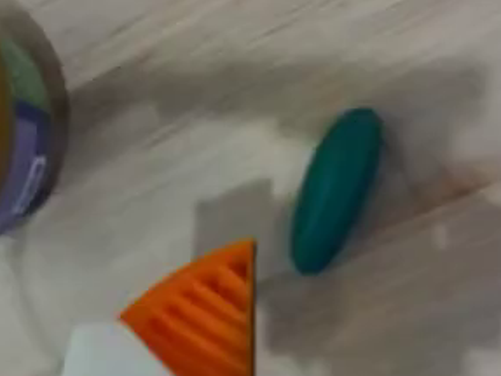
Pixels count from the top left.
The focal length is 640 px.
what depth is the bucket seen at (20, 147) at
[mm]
302 millimeters
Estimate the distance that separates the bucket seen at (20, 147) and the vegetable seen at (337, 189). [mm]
155 millimeters
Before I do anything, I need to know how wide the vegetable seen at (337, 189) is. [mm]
34 millimeters
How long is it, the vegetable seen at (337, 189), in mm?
88 millimeters
